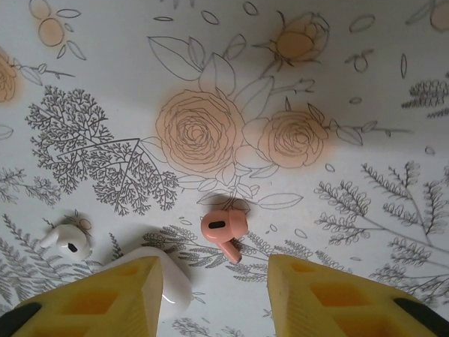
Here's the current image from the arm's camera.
Is pulling the pink earbud seen at (223, 227) to the right in the photo a way to move it away from the white earbud seen at (66, 240)? yes
From the viewpoint of someone looking back toward the camera, is the pink earbud seen at (223, 227) right of the white earbud seen at (66, 240)? no
